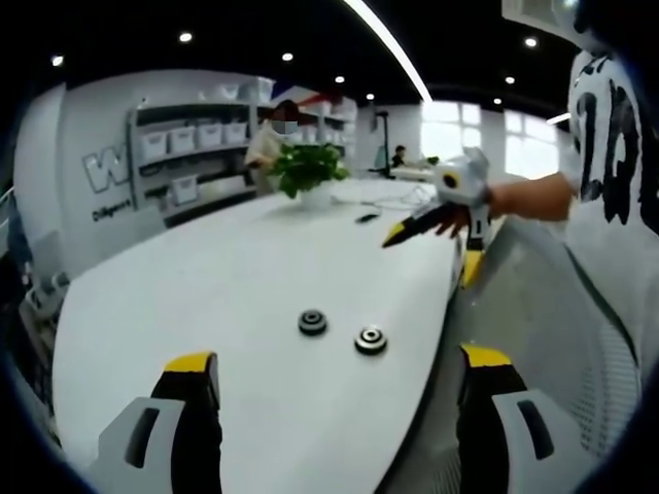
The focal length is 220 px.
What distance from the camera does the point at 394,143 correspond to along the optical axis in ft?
15.444

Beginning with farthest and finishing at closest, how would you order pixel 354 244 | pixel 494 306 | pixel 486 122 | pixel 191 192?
pixel 486 122 > pixel 191 192 > pixel 354 244 > pixel 494 306

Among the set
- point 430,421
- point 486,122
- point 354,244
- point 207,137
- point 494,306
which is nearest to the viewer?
point 430,421

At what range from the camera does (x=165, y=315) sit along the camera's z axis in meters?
0.325

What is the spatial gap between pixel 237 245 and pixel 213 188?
82.65 inches

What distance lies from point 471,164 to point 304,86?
4.279 m

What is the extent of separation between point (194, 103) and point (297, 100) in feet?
7.360

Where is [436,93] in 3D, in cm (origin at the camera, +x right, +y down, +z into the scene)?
(238.6, -375.8, 371.9)

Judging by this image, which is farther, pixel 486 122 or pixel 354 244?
pixel 486 122

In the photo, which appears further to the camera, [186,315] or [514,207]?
[186,315]

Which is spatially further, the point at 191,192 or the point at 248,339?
the point at 191,192

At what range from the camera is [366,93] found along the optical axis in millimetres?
4359

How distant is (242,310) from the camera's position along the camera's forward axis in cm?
35.5

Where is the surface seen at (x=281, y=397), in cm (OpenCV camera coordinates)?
(-6.0, 16.6, 20.7)

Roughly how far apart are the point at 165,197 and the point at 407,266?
2.305 metres

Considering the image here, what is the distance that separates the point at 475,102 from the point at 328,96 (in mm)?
3366

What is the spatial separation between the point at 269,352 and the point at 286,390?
0.225ft

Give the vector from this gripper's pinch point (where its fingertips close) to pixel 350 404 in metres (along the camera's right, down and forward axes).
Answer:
(0.014, 0.108, 0.083)

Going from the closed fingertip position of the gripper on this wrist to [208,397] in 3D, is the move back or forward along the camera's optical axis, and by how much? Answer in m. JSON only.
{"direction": "back", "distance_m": 0.052}

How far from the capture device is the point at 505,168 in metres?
3.575

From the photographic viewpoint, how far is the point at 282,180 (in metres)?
0.878

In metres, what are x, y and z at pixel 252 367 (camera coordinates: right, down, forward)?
(-0.106, 0.150, 0.244)

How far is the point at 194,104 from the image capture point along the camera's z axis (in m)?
1.479

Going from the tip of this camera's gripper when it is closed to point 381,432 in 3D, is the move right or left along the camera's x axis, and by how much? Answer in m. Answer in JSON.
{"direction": "right", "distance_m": 0.044}

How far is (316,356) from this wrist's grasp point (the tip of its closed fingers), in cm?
17.1

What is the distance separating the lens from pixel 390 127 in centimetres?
461.1

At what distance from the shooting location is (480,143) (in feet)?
12.108
